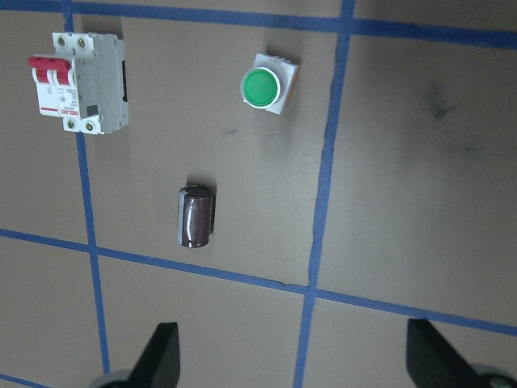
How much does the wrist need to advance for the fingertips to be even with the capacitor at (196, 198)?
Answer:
0.171 meters in the pointing direction.
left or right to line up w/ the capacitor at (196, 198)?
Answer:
Left, I think.
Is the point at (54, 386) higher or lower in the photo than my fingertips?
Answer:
In the photo, the point at (54, 386) appears lower than the fingertips.
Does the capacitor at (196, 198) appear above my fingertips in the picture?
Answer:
Yes.
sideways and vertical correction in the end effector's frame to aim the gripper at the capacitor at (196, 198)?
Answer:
Go 0.069 meters to the left and 0.037 meters up.
